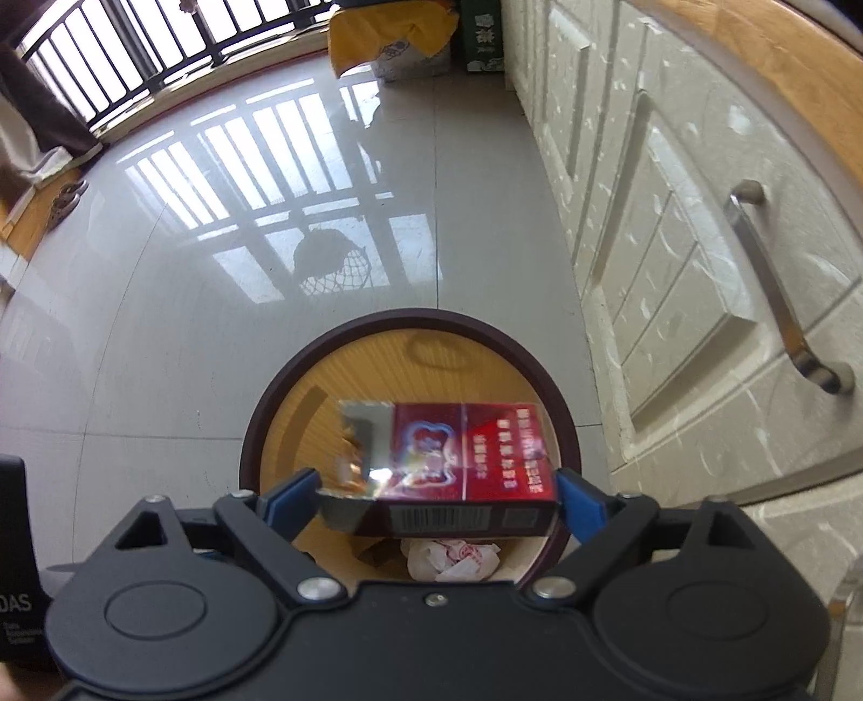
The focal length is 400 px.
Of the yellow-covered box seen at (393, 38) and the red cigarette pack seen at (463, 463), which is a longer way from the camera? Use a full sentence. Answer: Between the yellow-covered box seen at (393, 38) and the red cigarette pack seen at (463, 463), the more distant from the lens is the yellow-covered box.
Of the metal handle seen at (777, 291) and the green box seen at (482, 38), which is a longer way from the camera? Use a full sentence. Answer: Between the metal handle seen at (777, 291) and the green box seen at (482, 38), the more distant from the lens is the green box.
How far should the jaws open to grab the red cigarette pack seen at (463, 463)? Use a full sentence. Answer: A gripper closing on the red cigarette pack seen at (463, 463) needs an opening of about 6.4 cm.
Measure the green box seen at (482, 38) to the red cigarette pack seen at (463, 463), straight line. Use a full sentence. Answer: A straight line from the green box seen at (482, 38) to the red cigarette pack seen at (463, 463) would be 116.7 cm long.
